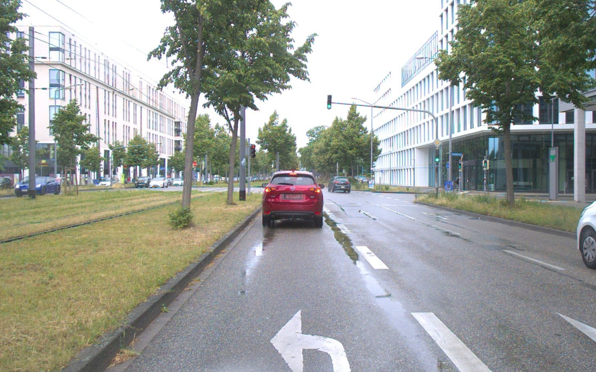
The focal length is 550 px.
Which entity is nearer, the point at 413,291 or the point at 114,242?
the point at 413,291

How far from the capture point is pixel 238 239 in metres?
13.2

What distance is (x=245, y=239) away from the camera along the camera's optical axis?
43.1 ft

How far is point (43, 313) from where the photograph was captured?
215 inches

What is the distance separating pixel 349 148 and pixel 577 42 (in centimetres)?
6235

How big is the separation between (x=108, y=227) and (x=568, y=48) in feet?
45.8

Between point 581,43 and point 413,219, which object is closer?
point 581,43

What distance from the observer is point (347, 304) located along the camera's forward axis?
6.56 m

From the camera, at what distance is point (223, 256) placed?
34.3 ft

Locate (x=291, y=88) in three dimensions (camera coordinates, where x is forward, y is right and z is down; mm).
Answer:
(23472, -277, -3959)

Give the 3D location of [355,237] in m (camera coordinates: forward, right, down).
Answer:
(14.01, 1.48, 1.24)

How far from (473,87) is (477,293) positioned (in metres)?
17.2

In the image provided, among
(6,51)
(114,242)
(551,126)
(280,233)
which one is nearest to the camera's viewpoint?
(114,242)

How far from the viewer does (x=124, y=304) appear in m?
5.76

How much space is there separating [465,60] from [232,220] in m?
12.6

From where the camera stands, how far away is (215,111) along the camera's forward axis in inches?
957

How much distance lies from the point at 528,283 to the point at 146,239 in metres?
7.67

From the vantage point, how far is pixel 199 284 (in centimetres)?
776

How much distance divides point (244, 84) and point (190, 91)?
8.93 metres

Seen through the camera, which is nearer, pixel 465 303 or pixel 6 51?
pixel 465 303

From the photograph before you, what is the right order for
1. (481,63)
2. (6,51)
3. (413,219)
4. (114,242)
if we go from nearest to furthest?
1. (114,242)
2. (413,219)
3. (481,63)
4. (6,51)

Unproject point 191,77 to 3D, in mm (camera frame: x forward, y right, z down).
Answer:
(13950, -2685, -2627)

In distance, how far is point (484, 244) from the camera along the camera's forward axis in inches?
495
